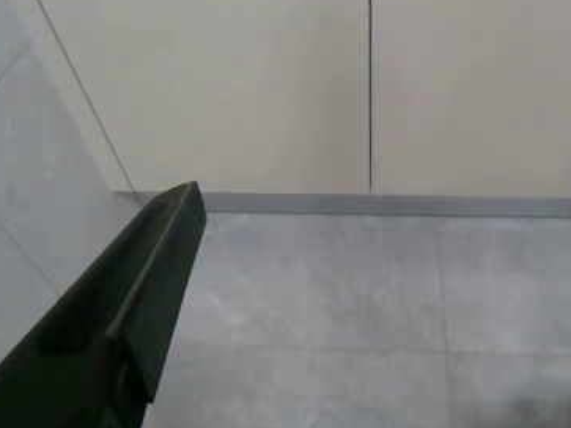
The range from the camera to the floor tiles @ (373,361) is 812 millimetres.
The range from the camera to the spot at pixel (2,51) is 680 millimetres.
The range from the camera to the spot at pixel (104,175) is 930 millimetres.
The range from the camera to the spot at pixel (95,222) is 903 millimetres.
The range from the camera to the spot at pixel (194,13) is 669 millimetres.
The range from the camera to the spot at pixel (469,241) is 938 millimetres.
